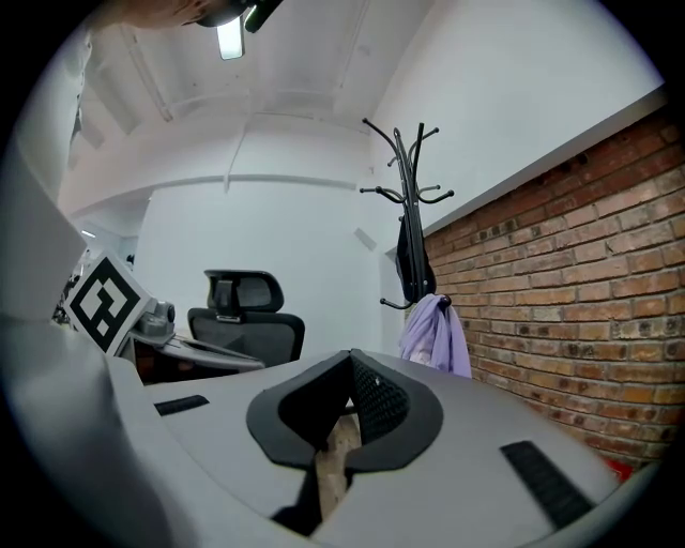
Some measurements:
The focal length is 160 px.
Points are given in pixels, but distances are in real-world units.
The distance separating the spot at pixel x=384, y=326 and the spot at pixel x=295, y=241 is roughly 98 centimeters.
Seen from the camera, the spot at pixel x=436, y=199 lies at a depth of 44 centimeters.
The spot at pixel x=295, y=241 sits 127 centimeters from the camera.
A straight line from the spot at pixel x=241, y=346 to the spot at pixel x=337, y=216 would be 121 centimeters long.
The range from the camera to the spot at pixel x=384, y=326 is 118 centimeters.
The estimated distance from the spot at pixel x=386, y=326 to the spot at pixel x=430, y=236 is 73 centimeters.
The depth of the spot at pixel x=430, y=236 is 95 centimeters.
Of the spot at pixel x=241, y=346 and the spot at pixel x=337, y=216, the camera is closer to the spot at pixel x=241, y=346.
